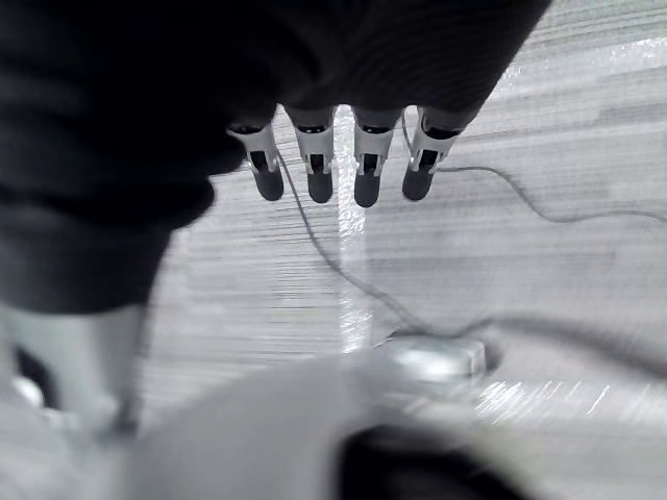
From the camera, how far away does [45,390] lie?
0.328ft

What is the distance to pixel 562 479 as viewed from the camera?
0.23 meters

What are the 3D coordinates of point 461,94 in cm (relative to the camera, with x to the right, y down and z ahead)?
(3.1, -3.8, 7.2)

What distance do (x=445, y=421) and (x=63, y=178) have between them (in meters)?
0.28

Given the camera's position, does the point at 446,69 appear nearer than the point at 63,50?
No

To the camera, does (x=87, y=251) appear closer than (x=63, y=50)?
No

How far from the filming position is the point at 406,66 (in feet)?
0.21

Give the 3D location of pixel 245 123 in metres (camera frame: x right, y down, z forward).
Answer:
(-0.016, -0.027, 0.062)

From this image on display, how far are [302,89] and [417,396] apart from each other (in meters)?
0.25

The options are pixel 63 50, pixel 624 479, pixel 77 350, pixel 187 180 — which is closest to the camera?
pixel 63 50

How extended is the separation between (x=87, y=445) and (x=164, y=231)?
0.398ft

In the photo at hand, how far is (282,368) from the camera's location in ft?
1.10

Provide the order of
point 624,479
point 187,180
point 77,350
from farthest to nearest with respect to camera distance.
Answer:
1. point 624,479
2. point 77,350
3. point 187,180

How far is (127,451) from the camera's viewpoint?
0.20m

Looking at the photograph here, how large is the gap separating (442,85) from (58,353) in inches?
4.65

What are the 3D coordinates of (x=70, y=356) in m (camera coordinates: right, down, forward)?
(-0.071, 0.027, 0.089)

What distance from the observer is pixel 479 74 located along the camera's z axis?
2.64 inches

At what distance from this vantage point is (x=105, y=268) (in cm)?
6.8

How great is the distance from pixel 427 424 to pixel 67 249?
0.27 metres

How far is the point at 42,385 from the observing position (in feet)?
0.32

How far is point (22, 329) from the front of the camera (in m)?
0.07

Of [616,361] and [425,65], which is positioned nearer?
[425,65]

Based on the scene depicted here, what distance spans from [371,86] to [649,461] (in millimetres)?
305
